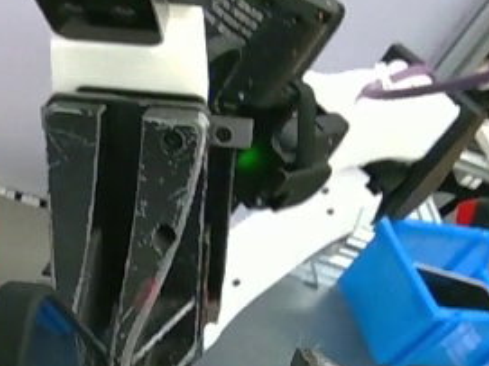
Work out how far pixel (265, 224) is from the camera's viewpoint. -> 56.9 cm.
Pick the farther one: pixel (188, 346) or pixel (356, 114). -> Pixel (356, 114).
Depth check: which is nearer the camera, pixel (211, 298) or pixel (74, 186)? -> Pixel (74, 186).
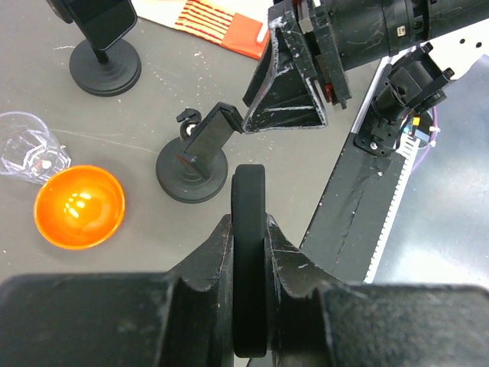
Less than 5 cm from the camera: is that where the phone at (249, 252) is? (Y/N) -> N.
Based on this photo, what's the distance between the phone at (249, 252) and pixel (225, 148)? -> 40.6 cm.
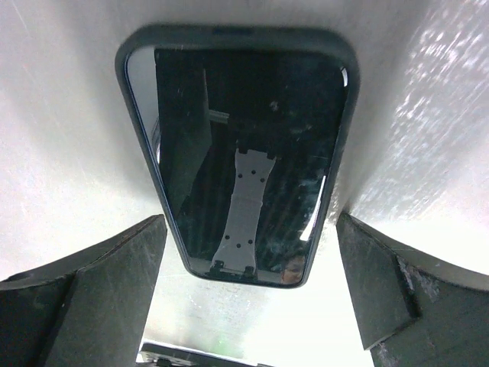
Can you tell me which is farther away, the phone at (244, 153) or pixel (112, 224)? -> Pixel (112, 224).
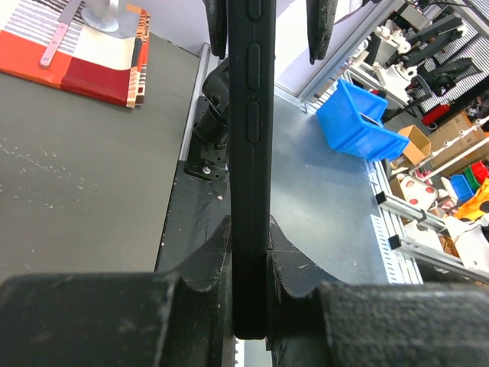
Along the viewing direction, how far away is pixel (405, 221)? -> 79.0 cm.
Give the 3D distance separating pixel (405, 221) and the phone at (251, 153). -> 82.4 cm.
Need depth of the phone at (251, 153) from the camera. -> 8.9 cm.
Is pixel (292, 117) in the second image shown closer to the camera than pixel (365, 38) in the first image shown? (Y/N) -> Y.
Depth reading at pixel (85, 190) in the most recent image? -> 38.0 cm.
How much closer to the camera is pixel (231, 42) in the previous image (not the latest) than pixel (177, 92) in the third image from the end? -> 42.8 cm.
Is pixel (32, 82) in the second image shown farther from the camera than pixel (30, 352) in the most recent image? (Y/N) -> Y.
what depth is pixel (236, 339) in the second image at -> 10.1 cm.
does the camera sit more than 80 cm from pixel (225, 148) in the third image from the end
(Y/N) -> N.
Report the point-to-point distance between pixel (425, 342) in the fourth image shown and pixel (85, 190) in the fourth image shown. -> 41.7 cm.
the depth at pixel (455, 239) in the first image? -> 95.3 cm.
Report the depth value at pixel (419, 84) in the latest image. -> 184.4 cm.
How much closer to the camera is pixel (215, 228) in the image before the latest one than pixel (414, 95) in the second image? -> 30.0 cm.
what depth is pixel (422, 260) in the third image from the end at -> 50.1 cm.
